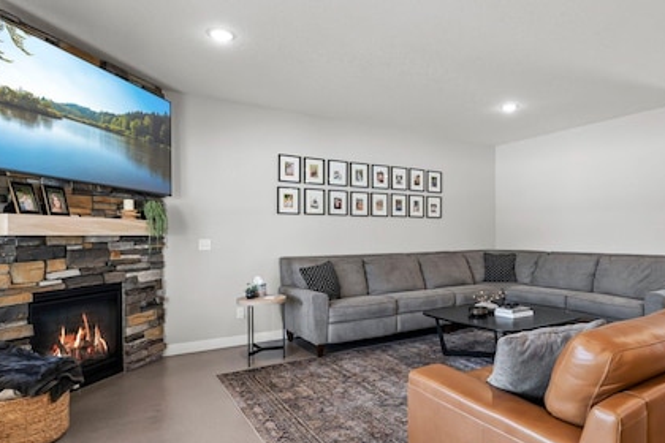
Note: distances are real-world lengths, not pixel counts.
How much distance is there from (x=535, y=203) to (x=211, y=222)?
13.9ft

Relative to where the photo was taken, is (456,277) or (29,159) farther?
(456,277)

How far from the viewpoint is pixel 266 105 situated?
4916 millimetres

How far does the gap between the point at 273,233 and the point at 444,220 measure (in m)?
2.51

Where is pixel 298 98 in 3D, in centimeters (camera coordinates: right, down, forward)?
(-31, -120, 464)

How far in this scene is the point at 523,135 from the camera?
599cm

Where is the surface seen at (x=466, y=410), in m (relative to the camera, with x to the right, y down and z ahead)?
(0.50, 0.71, 1.61)

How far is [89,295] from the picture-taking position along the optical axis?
12.1 feet

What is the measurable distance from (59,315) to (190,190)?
1593mm

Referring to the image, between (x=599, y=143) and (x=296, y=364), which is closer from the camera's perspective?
(x=296, y=364)

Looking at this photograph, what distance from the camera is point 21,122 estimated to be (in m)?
3.02

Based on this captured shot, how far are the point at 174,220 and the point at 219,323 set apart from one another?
3.62 feet

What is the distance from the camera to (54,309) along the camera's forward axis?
3.43 metres

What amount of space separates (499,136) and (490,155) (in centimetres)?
57

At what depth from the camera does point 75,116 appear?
3364 millimetres

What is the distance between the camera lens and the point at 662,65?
3427 millimetres

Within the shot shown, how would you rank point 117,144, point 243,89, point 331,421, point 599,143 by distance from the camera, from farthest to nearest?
point 599,143 > point 243,89 > point 117,144 > point 331,421

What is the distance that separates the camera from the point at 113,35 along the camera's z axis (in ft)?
11.0

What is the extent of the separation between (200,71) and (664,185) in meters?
4.76

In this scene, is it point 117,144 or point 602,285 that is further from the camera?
point 602,285

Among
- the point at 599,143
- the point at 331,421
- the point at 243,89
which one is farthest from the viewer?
the point at 599,143

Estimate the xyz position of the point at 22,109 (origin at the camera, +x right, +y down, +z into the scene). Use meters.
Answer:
(-1.84, -0.66, 3.04)

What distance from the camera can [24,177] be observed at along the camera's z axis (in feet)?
10.5
